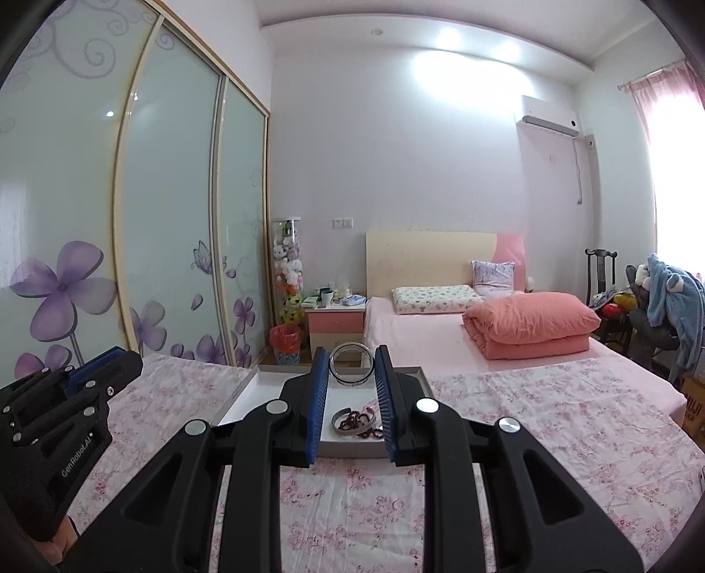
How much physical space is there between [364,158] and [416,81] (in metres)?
1.014

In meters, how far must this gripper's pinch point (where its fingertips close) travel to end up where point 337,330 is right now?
1.995

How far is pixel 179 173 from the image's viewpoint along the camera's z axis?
44.71 inches

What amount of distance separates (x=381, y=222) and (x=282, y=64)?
203.7cm

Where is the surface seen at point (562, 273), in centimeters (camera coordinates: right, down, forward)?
(221.4, -13.4, 222.9)

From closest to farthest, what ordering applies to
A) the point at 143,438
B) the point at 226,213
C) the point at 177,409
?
1. the point at 143,438
2. the point at 177,409
3. the point at 226,213

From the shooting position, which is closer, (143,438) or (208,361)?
(143,438)

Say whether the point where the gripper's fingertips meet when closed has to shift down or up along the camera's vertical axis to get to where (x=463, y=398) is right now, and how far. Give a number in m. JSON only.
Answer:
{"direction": "down", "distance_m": 0.163}

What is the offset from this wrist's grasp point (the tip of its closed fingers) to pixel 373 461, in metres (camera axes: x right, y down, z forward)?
(0.026, 0.190, 0.170)

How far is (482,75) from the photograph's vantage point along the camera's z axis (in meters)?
1.935

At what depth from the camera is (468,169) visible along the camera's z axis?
215.2cm

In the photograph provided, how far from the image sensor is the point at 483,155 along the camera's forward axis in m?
2.114

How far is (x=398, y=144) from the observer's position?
2.166 metres

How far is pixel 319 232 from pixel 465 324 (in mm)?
1443

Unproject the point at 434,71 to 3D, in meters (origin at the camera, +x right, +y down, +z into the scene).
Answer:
(0.814, -2.137, 1.983)

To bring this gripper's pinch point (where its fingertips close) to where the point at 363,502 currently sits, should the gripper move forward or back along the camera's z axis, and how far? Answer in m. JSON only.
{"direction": "forward", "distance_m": 0.101}

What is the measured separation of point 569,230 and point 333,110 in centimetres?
267.4

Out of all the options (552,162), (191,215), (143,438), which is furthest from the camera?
(552,162)

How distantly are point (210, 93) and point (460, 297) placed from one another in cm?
225.0

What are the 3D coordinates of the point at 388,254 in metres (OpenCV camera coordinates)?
(0.302, -0.262, 2.259)

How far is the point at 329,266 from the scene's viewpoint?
239.3 centimetres

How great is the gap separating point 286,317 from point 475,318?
1502 mm

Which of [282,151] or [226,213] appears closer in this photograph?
[226,213]

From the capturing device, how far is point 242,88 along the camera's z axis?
155.4 cm

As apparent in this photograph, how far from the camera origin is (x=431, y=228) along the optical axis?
227.3cm

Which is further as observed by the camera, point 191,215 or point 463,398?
point 191,215

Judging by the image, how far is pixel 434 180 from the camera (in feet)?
7.216
